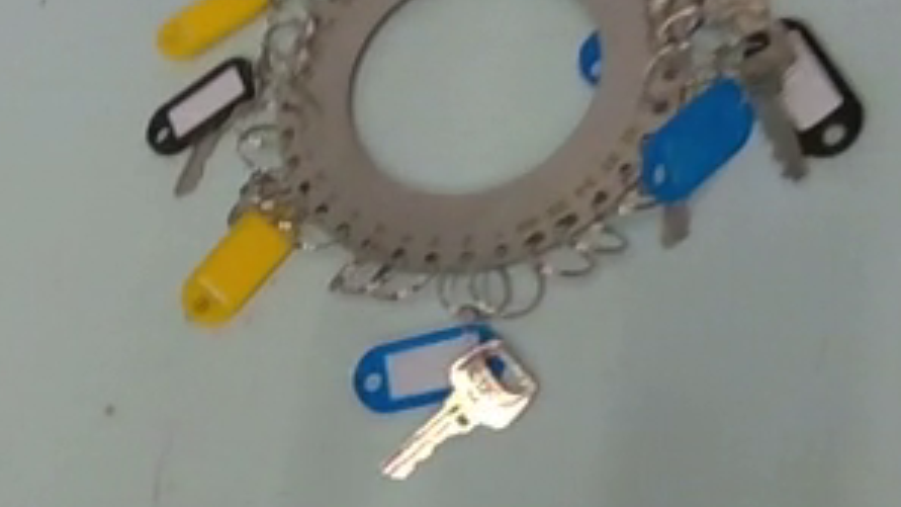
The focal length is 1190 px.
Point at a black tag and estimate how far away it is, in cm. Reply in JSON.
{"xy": [198, 122], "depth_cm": 42.6}
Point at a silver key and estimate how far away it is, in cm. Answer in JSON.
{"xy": [489, 396], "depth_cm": 35.8}
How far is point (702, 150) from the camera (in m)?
0.35
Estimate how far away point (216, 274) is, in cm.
40.2
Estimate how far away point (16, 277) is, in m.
0.44
